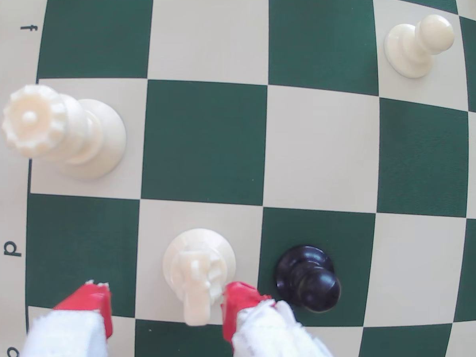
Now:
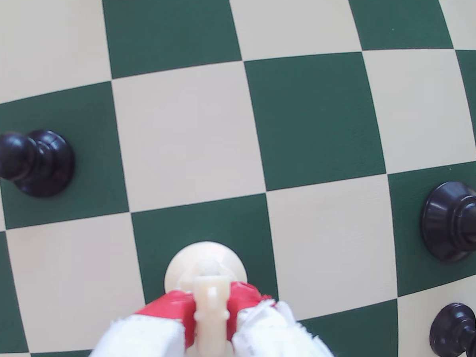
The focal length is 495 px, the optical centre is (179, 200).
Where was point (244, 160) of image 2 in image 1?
[450, 296]
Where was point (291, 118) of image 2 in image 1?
out of view
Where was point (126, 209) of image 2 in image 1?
[364, 324]
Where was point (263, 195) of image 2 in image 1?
[453, 324]
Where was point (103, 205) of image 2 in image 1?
[347, 318]
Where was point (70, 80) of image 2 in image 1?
[344, 202]
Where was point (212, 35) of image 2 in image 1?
[455, 190]
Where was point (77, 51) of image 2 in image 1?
[354, 176]
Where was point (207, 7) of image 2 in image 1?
[456, 162]
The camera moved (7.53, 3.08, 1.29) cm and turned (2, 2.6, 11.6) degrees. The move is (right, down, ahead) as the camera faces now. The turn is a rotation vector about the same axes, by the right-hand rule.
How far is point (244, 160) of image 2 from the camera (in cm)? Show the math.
Same point in image 1: (450, 296)
Lens distortion: too large to triangulate
Depth by eye ≈ 13.3 cm
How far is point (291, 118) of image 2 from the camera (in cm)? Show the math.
Same point in image 1: out of view, so can't triangulate
Depth by eye ≈ 13.3 cm
